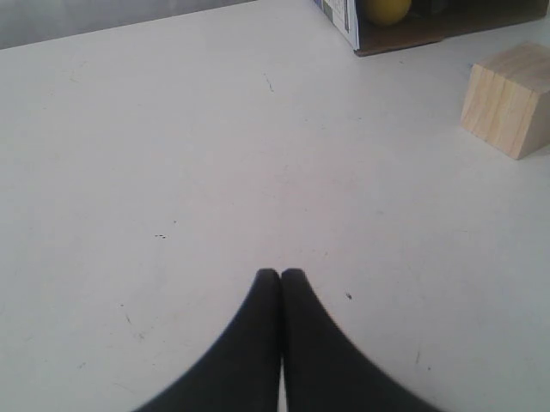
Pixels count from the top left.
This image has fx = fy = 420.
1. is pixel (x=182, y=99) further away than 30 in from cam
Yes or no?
No
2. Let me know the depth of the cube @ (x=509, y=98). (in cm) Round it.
37
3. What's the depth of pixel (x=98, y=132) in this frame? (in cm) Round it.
48
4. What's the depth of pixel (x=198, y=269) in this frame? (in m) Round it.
0.32
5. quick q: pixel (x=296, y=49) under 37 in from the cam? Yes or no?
Yes
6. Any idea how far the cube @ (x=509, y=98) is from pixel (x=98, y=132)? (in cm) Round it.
42
